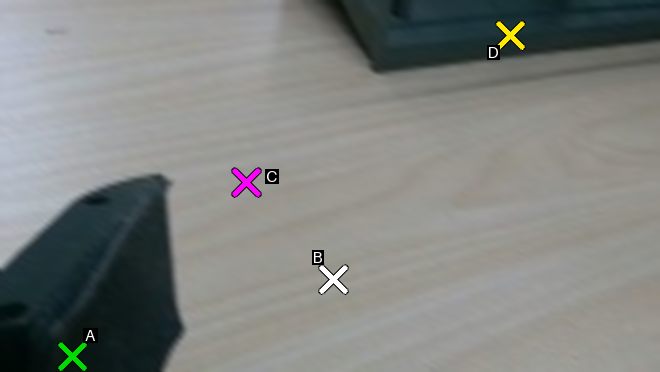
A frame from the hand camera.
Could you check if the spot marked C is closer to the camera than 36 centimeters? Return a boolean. True
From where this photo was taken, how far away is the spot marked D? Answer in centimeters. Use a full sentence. The scene depth at the spot marked D is 35.8 centimeters.
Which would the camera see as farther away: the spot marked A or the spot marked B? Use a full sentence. Comparing the spot marked A with the spot marked B, the object at greater depth is the spot marked B.
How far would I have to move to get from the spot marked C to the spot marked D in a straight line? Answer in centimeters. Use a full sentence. Measured in 3D, the distance from the spot marked C to the spot marked D is 17.7 centimeters.
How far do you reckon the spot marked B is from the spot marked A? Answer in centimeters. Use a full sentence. The segment joining the spot marked B and the spot marked A has a length of 15.2 centimeters.
